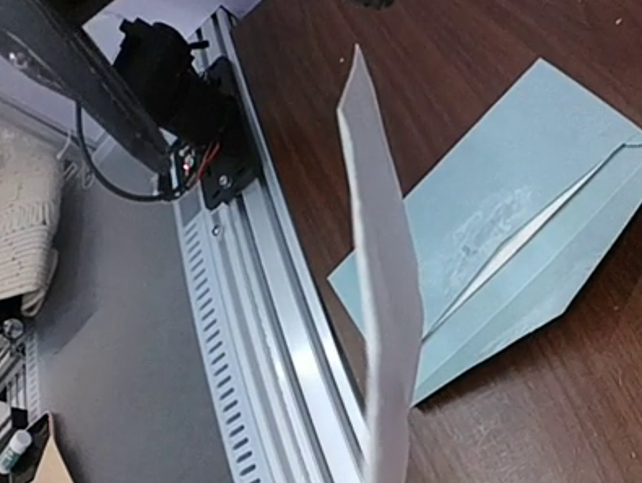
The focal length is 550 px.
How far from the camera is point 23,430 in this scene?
2.047 feet

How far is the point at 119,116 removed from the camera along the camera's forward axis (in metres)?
0.094

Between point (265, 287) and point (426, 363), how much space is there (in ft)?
0.523

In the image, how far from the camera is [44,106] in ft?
2.283

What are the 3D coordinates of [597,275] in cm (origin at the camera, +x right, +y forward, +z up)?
(15.2, 27.9, -2.0)

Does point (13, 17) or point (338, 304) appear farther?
point (338, 304)

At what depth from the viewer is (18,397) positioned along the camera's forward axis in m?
0.696

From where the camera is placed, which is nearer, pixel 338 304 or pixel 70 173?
pixel 338 304

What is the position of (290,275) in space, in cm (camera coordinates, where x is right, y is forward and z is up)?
(-2.4, 42.6, -2.6)

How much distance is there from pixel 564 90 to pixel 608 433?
216mm

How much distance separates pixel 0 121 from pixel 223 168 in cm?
40.0

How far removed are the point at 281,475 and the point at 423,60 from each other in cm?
33.1

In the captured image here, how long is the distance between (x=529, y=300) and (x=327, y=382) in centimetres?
15.3

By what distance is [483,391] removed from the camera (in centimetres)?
30.1

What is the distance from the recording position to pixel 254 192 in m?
0.491

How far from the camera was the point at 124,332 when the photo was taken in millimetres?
551

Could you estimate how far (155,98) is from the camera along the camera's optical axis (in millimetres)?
470

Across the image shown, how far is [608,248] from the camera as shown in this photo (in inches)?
10.16

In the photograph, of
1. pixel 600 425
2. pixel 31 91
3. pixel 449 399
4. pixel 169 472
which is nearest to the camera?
pixel 600 425

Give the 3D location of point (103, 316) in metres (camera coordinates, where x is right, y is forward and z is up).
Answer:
(-0.249, 0.593, -0.085)

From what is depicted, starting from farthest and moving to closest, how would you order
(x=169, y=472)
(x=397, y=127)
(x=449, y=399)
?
(x=169, y=472) → (x=397, y=127) → (x=449, y=399)

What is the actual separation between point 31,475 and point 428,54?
0.652m
